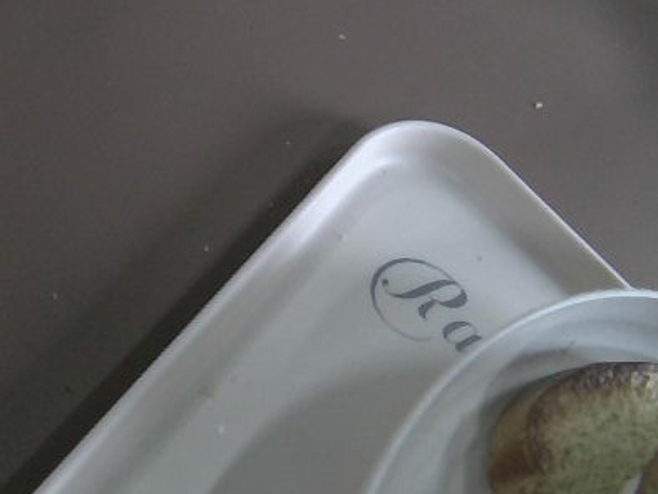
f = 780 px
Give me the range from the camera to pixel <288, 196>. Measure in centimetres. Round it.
Maybe 22 centimetres.

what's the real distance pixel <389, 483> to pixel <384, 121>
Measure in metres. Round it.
0.12 metres or so.

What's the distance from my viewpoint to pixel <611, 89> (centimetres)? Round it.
30 centimetres from the camera.

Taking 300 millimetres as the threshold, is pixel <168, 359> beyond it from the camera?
nope

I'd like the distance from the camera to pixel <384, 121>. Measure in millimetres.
The depth is 250 millimetres.

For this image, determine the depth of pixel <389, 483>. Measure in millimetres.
178 millimetres from the camera.

